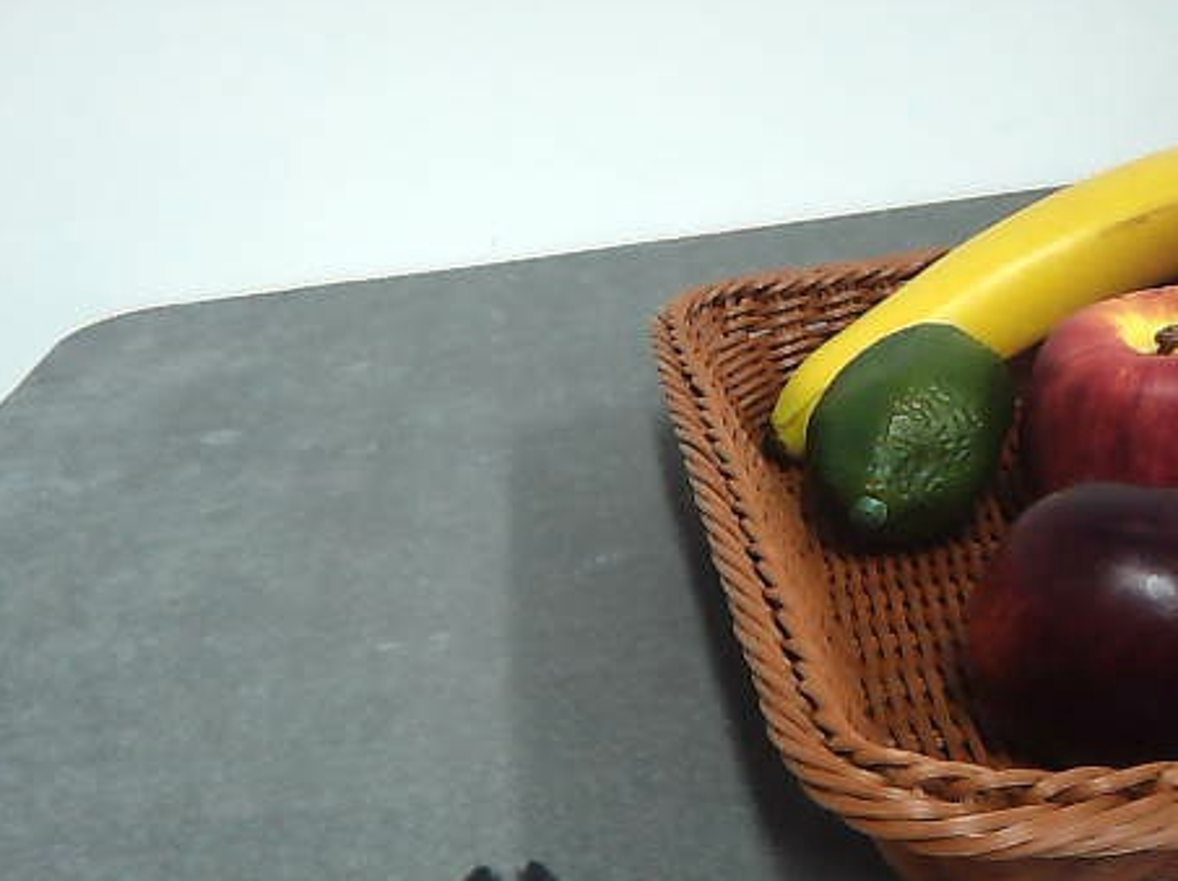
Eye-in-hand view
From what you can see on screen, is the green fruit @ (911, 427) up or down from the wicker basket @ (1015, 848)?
up

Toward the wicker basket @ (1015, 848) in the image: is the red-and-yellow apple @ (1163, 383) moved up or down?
down

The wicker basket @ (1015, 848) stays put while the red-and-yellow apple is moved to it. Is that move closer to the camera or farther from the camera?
closer

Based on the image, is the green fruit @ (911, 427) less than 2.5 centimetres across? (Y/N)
N.

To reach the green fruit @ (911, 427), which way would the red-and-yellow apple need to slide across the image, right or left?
left

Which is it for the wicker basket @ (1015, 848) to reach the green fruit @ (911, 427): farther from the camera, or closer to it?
farther

